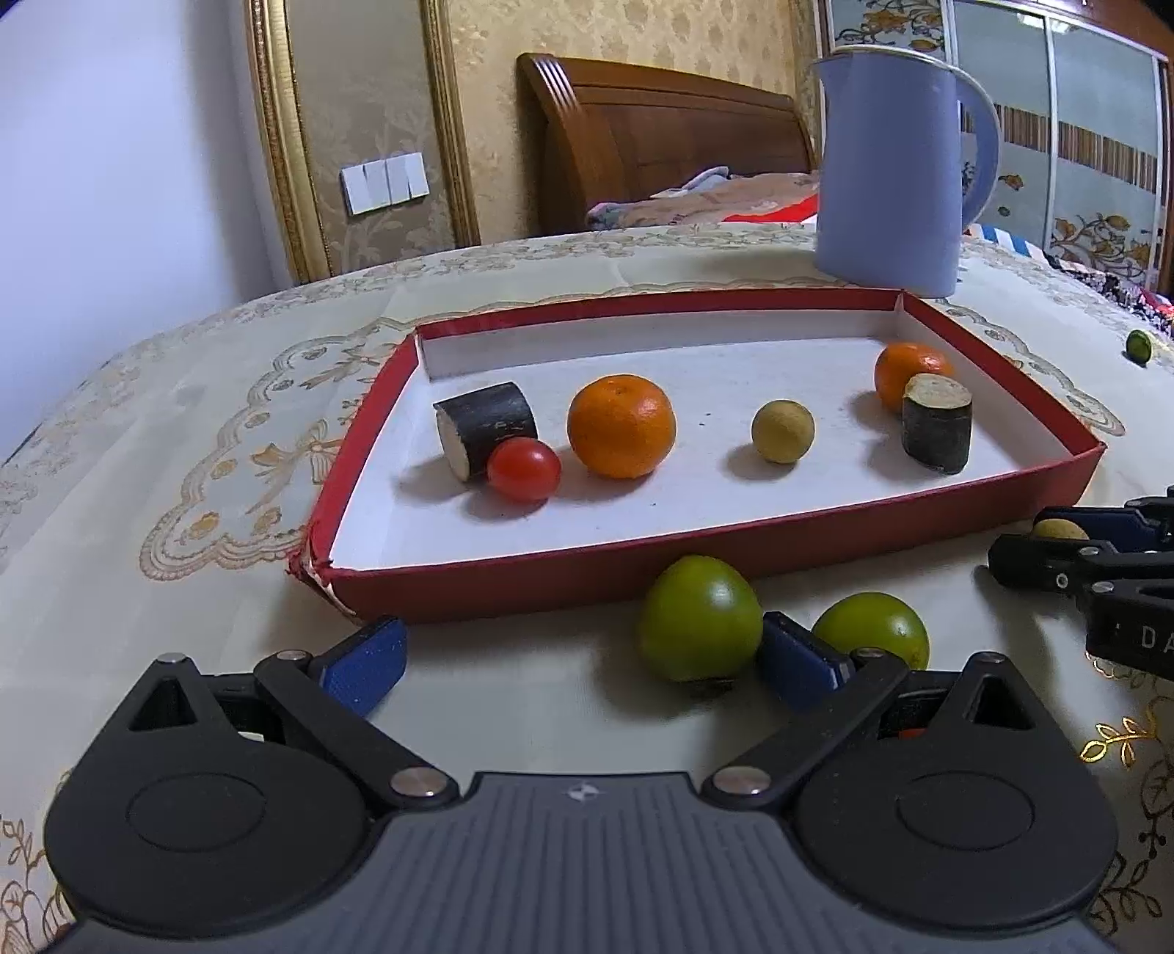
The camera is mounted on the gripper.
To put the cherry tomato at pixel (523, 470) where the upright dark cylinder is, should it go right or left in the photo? right
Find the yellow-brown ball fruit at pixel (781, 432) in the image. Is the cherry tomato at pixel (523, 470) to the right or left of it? left
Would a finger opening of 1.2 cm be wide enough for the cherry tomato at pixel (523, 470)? Nope.
